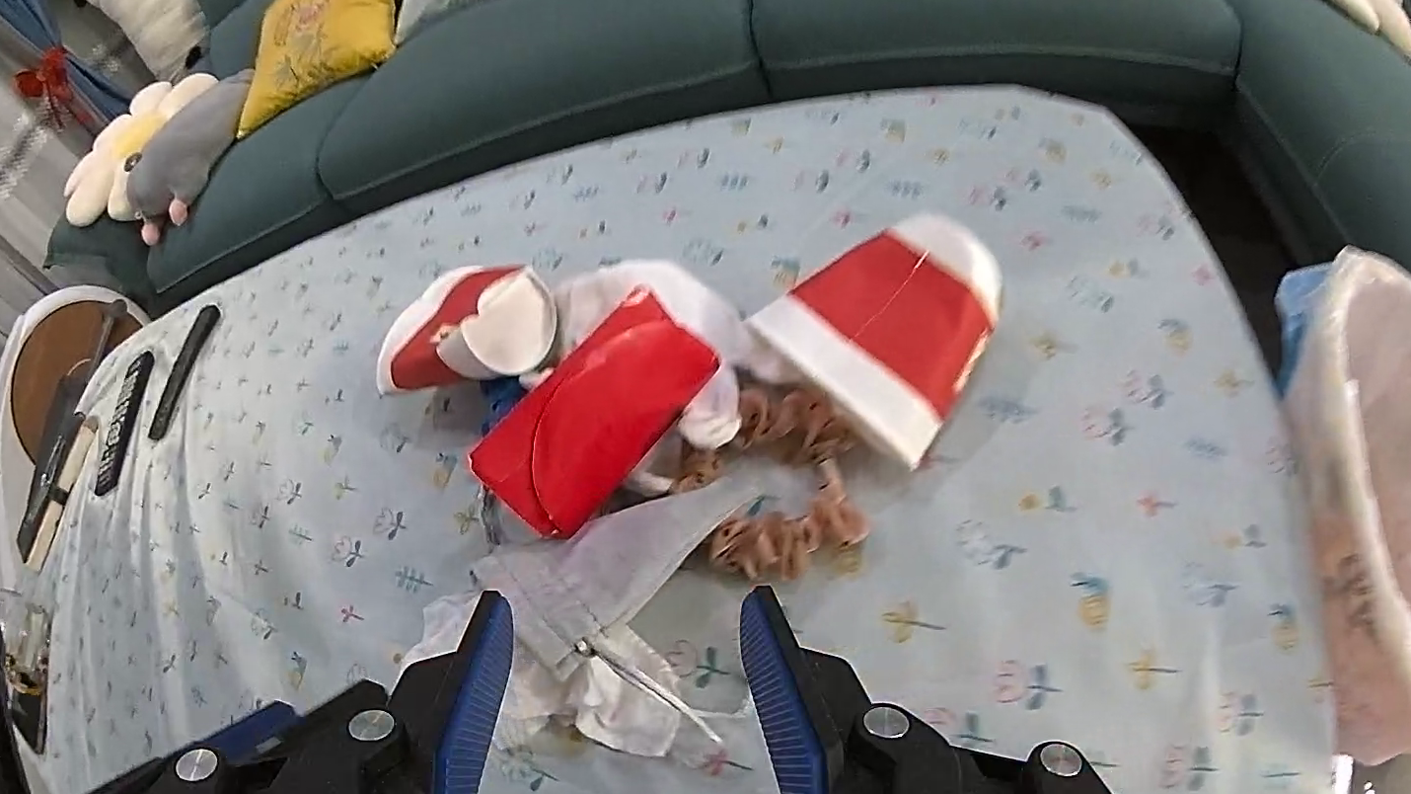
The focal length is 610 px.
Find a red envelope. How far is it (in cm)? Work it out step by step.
Pixel: (580, 432)
Edge pixels: (508, 507), (683, 328)
Size in the image = √((683 − 508)² + (507 − 328)²) = 250 px
True size ≈ 9.0 cm
Distance from the camera = focal length × true size ÷ size in the image = 610 × 9.0 ÷ 250 = 22.0 cm
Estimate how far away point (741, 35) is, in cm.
59.6
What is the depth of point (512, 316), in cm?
26.6
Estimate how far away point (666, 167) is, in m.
0.35
